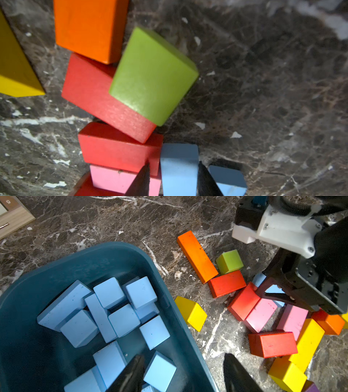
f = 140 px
Is the dark teal tray at pixel <25, 287> to your left, gripper-wise?
1: No
2: Yes
Answer: 2
In the wrist camera, up or down from the end effector centerline, how far is the dark teal tray at pixel <25, 287>?
Answer: 1.2 cm up
find the forward offset of the dark teal tray at pixel <25, 287> from the fingertips along the gripper's pointing direction
1: 6.9 cm
2: 12.3 cm
Answer: 1
